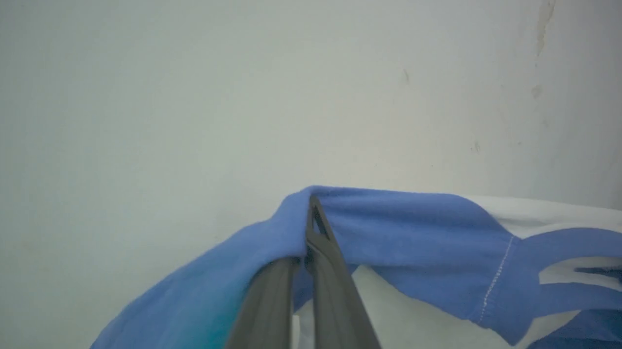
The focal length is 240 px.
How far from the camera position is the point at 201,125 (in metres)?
0.186

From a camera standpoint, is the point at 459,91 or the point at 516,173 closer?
the point at 459,91

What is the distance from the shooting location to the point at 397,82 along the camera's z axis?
0.672 ft

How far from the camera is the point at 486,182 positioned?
271 millimetres

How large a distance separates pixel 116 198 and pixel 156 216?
0.106 feet

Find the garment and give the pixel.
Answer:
(414, 228)

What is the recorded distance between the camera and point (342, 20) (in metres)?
0.182

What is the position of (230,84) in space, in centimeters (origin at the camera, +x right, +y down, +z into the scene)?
(-6.2, -6.9, 18.3)

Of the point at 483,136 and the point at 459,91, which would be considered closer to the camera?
the point at 459,91

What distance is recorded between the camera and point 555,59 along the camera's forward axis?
23.8 centimetres

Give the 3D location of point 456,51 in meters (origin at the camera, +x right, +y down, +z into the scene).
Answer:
(0.130, -0.110, 0.210)

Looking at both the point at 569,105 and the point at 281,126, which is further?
the point at 569,105

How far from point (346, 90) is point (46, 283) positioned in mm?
308

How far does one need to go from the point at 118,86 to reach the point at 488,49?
31.7cm

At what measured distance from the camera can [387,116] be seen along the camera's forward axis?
0.212 meters

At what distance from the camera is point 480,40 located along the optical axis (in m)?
0.212

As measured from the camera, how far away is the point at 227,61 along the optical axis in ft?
0.583

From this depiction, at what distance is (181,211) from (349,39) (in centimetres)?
19.6
